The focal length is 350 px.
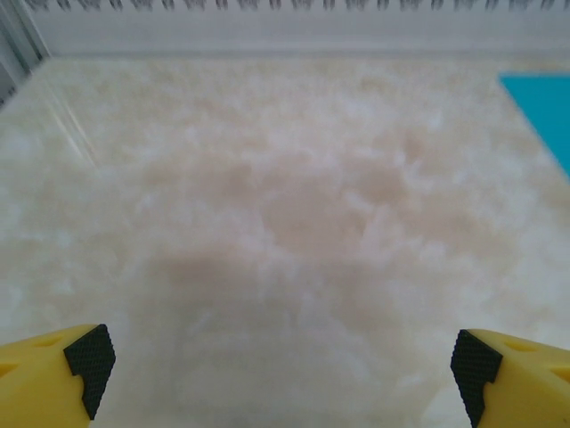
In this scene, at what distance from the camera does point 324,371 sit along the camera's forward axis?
184 millimetres

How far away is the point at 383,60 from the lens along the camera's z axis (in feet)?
1.27

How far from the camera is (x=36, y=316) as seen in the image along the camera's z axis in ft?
0.67

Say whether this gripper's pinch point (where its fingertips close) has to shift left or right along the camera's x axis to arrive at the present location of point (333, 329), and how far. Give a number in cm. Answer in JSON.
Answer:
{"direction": "right", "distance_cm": 3.0}

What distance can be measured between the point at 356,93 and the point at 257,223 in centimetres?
18.5

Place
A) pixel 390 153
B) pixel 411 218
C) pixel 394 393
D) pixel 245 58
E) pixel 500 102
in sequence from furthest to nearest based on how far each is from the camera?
pixel 245 58
pixel 500 102
pixel 390 153
pixel 411 218
pixel 394 393

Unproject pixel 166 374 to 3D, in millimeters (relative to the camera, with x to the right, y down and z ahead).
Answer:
(-59, 83, 184)

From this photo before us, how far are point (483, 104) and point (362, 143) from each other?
13.5cm

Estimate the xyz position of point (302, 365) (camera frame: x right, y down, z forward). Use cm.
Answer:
(1.2, 7.9, 18.6)

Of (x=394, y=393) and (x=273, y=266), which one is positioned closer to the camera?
(x=394, y=393)

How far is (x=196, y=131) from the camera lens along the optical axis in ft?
1.02

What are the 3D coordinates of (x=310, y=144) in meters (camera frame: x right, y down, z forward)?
(0.027, -0.062, 0.298)

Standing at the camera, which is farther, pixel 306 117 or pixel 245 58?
pixel 245 58

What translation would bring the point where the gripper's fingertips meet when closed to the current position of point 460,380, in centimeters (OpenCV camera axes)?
(4.7, 0.9, -0.2)

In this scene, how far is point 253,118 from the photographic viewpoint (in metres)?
0.32

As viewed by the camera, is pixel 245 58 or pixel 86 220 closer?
pixel 86 220

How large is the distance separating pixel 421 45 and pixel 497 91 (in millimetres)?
110

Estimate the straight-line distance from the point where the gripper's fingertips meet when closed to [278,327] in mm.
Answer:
109

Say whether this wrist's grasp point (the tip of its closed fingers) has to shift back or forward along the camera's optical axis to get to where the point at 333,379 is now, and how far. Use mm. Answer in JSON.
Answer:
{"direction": "forward", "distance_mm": 87}

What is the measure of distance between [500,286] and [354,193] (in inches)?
4.34

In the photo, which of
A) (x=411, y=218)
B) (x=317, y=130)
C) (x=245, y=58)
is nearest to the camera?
(x=411, y=218)

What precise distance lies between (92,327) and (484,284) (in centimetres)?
21.4

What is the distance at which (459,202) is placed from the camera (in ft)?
0.83

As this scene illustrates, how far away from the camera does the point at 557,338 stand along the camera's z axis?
0.630ft

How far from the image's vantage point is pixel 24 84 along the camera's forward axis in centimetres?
36.8

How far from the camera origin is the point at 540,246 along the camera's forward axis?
0.23 meters

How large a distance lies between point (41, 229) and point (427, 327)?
0.863ft
